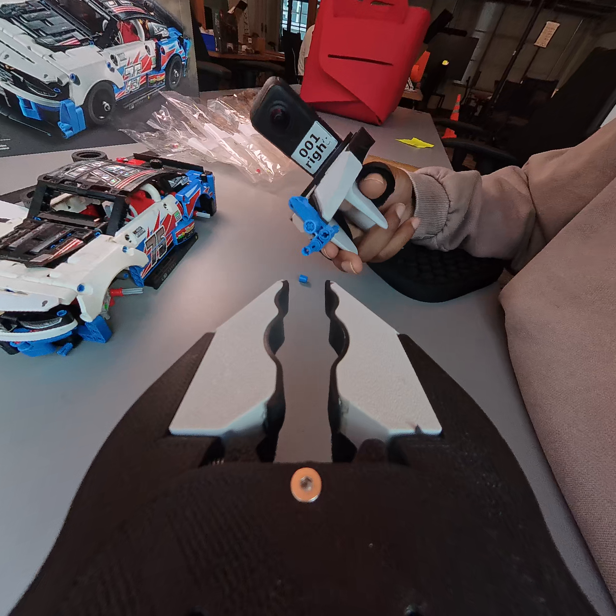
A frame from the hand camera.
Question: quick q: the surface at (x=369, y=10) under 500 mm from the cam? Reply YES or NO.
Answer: NO

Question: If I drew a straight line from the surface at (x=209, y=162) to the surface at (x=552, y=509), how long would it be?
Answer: 602 mm

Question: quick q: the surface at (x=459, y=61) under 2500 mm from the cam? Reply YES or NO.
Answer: NO

